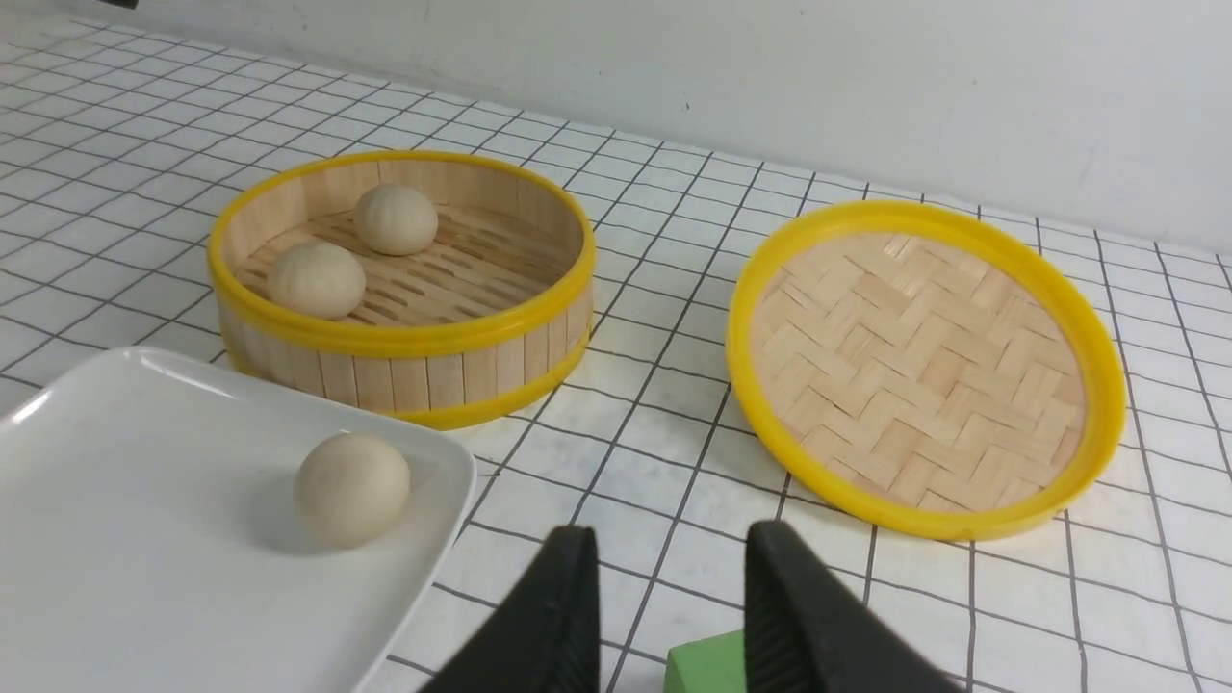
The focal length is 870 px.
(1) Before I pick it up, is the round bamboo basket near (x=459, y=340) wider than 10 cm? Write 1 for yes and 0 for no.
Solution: 1
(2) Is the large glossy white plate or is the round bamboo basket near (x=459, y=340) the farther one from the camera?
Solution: Looks like the round bamboo basket.
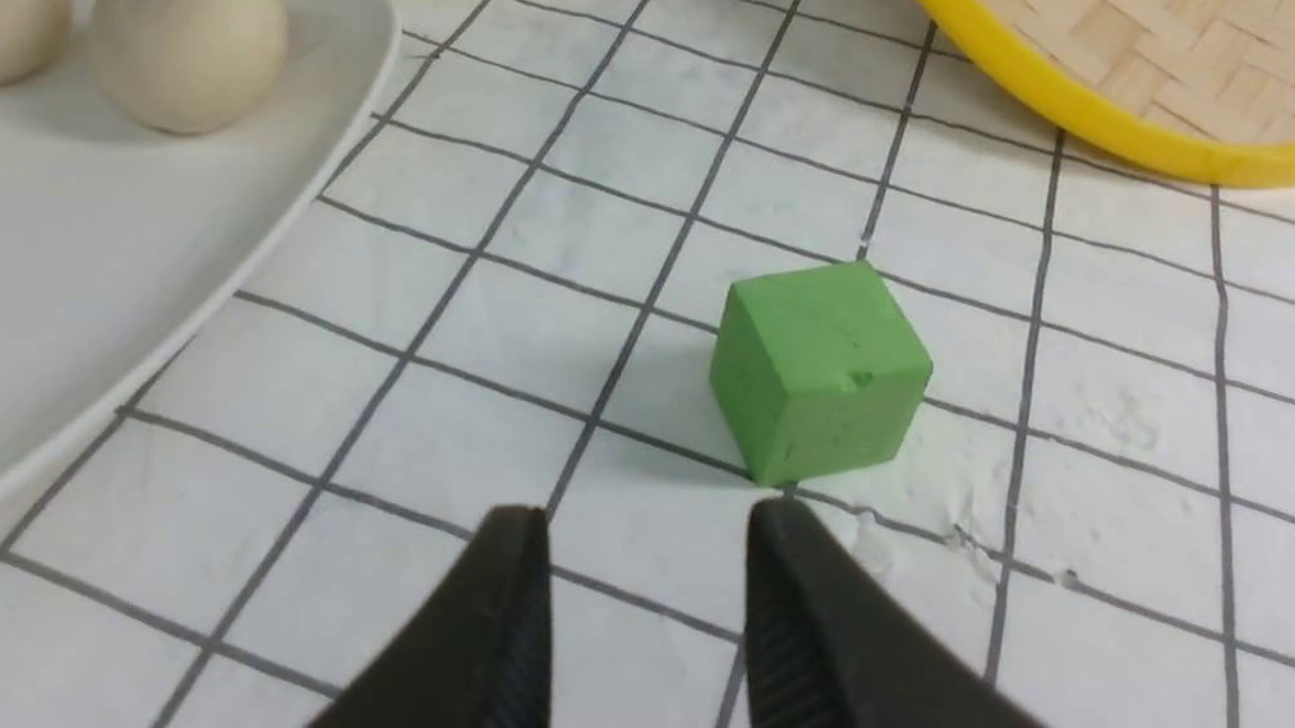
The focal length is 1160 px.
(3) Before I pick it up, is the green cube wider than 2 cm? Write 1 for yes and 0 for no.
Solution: 1
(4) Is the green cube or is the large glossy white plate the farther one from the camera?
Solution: Looks like the large glossy white plate.
